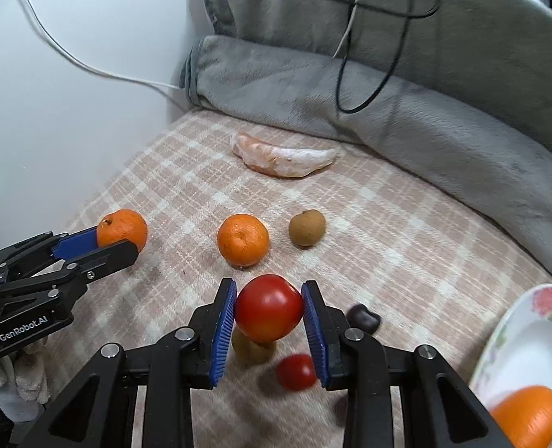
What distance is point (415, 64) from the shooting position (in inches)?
6.64

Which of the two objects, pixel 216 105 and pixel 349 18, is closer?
pixel 349 18

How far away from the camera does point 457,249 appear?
0.161 meters

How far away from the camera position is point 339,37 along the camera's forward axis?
19.8 cm

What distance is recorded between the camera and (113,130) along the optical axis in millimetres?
265

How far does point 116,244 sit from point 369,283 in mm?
171

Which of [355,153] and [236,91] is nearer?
[355,153]

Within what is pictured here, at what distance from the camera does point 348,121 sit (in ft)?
0.703

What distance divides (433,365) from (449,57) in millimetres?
227

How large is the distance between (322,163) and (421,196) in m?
0.094

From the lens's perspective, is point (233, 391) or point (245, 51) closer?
point (233, 391)

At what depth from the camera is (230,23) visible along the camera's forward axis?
0.829 ft

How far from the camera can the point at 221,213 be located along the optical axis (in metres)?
0.211

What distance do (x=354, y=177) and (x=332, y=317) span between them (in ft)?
0.506

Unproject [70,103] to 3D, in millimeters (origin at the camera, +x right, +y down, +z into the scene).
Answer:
(-243, -145, 195)

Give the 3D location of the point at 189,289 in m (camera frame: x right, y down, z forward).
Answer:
(-0.065, 0.050, 0.175)

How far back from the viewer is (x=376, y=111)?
19.0 centimetres
